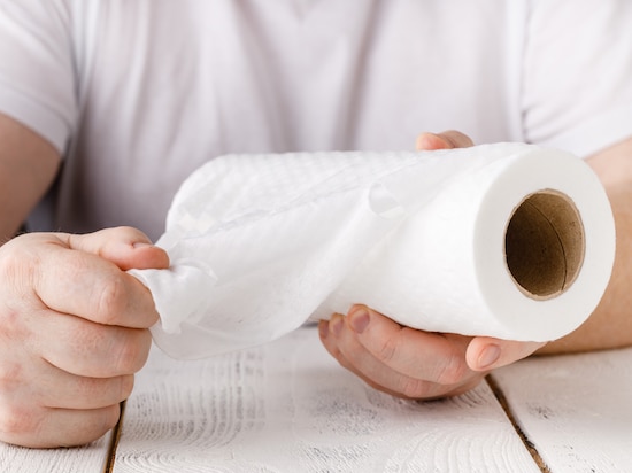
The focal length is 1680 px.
(1) Is it the case that the spot at pixel <36, 173> is closer to the camera than the spot at pixel <579, 234>? Answer yes or no.
Solution: no
(2) Depth reading at the tube opening? (in millimetres) Reply in plain English.
Solution: About 671 millimeters.
(3) What's the camera depth reading for the spot at pixel <433, 410>? (in millimetres) Reply in plain English.
Solution: About 711 millimeters.
(4) How far into the scene is the spot at pixel <72, 398>, counting from the camera? (in millimetres) Reply in plain English.
Solution: It's roughly 644 millimeters from the lens.
(5) What's the 3D distance the spot at pixel <72, 398> to the tube opening located at <545, 245>? (in millimetres) Reply in plain English.
Solution: Roughly 197 millimeters.
